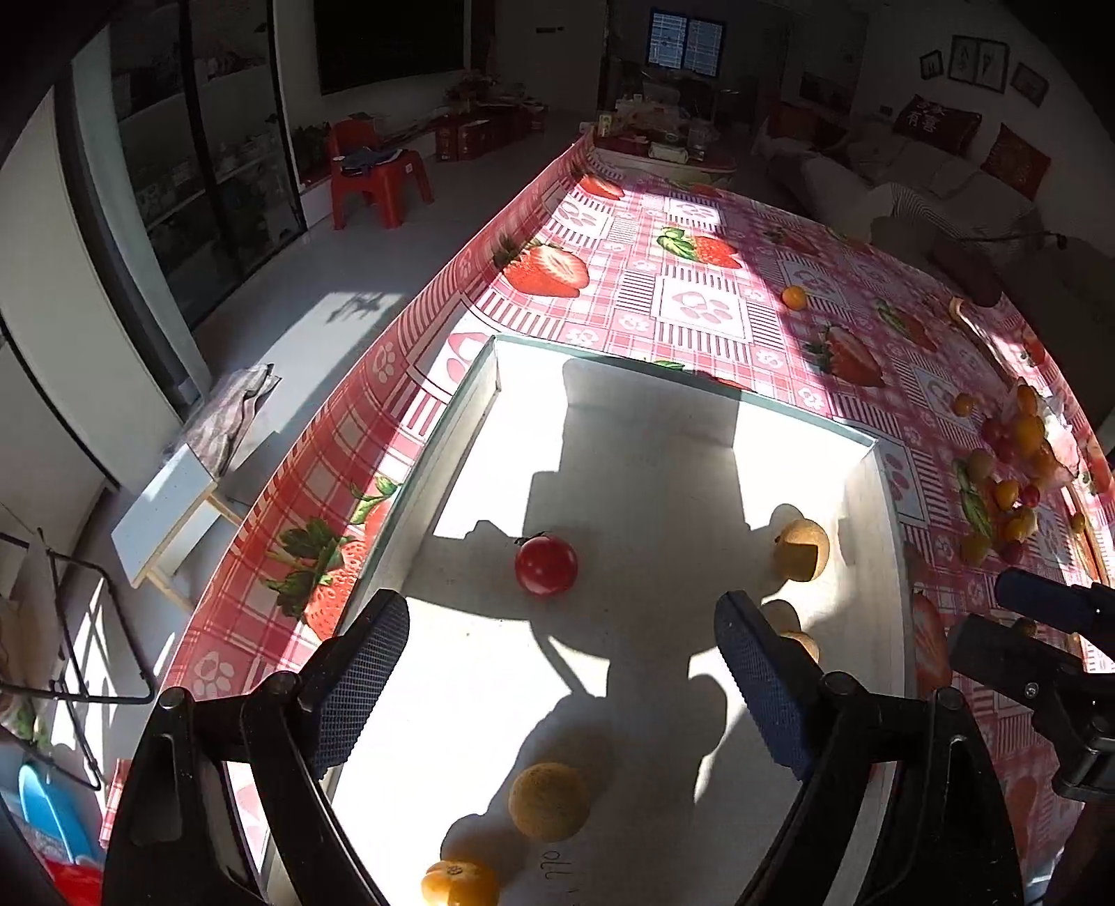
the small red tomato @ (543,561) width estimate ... 2.2 centimeters.
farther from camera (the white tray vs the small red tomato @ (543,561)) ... The white tray.
